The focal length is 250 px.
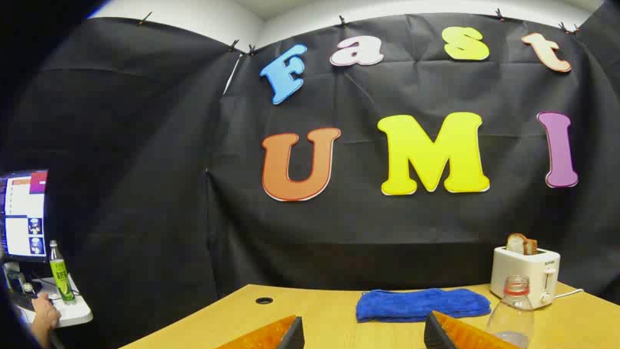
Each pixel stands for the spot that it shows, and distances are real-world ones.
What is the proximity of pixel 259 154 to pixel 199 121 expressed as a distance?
36.3 centimetres

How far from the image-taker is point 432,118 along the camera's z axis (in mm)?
718

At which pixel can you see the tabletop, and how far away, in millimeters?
[368,344], 355 millimeters

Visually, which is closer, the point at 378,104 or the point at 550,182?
the point at 550,182

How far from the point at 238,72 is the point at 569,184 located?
154.2 centimetres

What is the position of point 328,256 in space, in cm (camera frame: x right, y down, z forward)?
(5.3, 29.6, 74.7)

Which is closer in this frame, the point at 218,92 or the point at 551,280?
the point at 551,280

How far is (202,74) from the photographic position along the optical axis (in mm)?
1049

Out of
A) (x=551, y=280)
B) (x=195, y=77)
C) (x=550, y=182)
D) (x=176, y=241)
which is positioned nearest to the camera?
(x=551, y=280)

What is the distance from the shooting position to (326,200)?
2.619 feet

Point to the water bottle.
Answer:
[512, 313]

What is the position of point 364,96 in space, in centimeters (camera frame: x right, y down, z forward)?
(18.4, -33.7, 85.7)

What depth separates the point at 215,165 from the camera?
3.303 ft

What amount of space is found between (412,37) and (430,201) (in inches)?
31.65

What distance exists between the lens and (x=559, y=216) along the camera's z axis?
1.500 feet

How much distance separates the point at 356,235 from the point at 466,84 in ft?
2.362

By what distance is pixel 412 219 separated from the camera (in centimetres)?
67.2

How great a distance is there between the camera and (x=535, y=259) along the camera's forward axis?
13.33 inches

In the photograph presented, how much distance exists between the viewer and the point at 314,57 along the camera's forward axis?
1.033 metres
